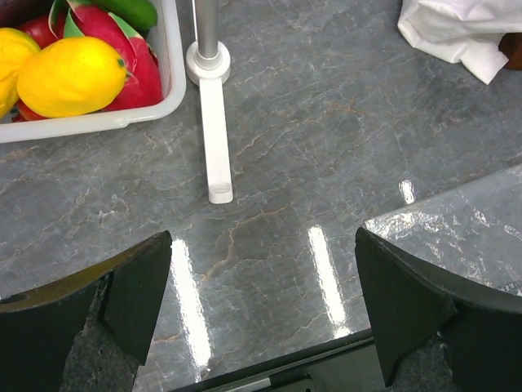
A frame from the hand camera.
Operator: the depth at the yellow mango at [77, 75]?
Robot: Depth: 25.5 cm.
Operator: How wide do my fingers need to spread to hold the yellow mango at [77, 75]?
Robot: Approximately 9.3 cm.
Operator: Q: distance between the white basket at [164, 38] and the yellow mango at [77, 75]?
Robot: approx 11.7 cm
